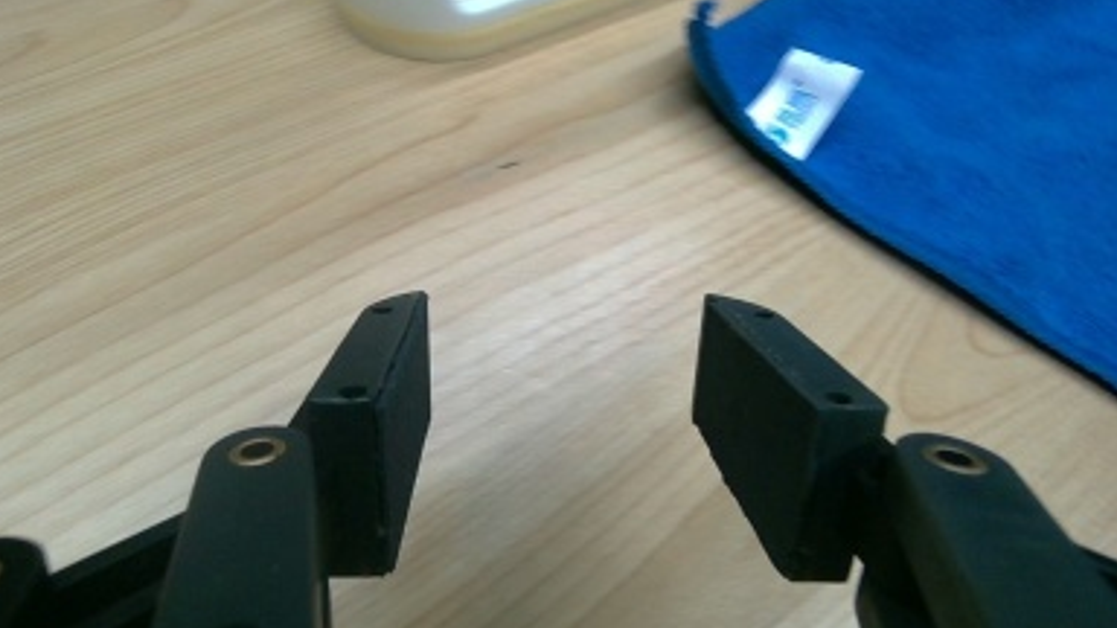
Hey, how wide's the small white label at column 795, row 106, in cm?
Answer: 2.0 centimeters
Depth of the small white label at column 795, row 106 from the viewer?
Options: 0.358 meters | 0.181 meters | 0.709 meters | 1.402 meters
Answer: 0.181 meters
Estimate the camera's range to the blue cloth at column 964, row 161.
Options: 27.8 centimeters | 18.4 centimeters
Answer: 18.4 centimeters
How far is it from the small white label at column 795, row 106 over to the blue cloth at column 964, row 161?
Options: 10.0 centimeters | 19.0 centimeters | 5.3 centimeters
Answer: 5.3 centimeters
